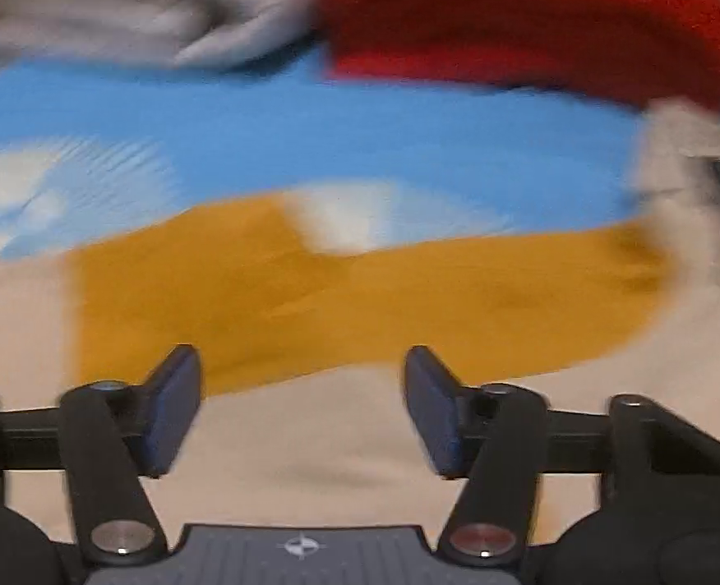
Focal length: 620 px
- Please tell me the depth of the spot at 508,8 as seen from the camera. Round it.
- around 0.64 meters
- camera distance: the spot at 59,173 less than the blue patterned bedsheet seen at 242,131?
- yes
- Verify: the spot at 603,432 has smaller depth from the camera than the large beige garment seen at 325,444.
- yes
